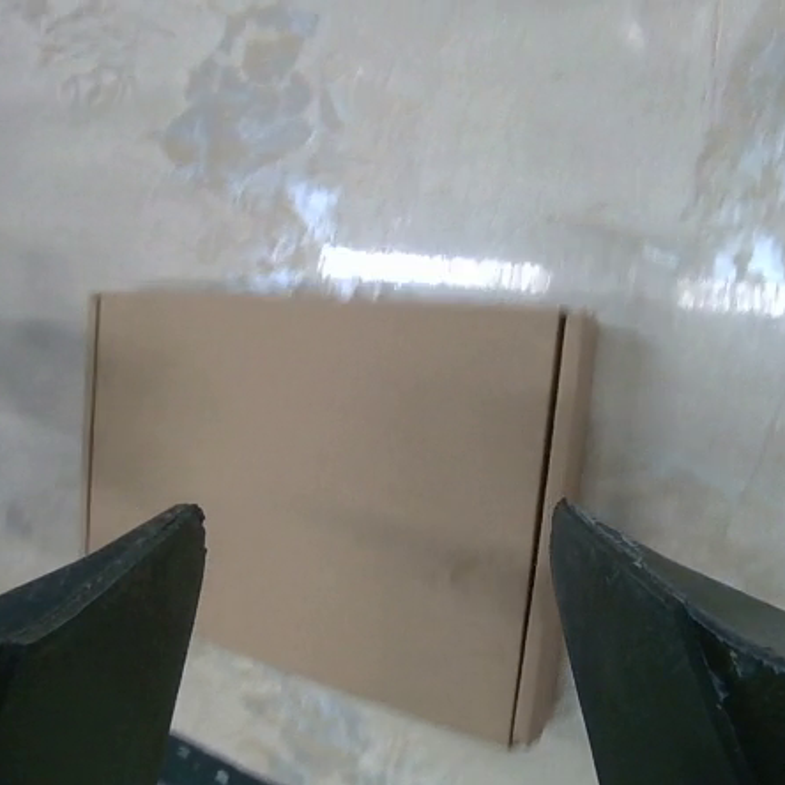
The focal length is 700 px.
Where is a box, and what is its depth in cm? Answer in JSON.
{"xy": [375, 451], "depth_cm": 22.7}
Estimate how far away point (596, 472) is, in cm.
22.3
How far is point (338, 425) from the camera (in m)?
0.233
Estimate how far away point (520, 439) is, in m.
0.203
